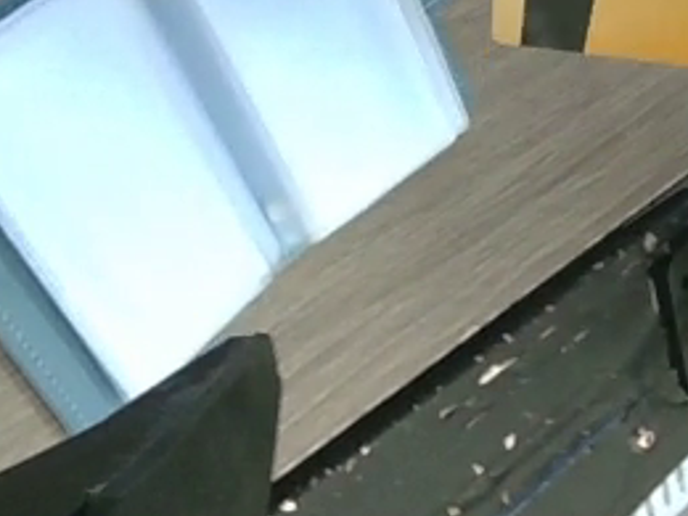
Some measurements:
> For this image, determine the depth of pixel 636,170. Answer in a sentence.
The z-distance from the camera to pixel 636,170 is 43.5 centimeters.
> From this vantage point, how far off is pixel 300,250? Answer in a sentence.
Looking through the camera, pixel 300,250 is about 32.8 centimeters away.
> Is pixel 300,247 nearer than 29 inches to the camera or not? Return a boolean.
true
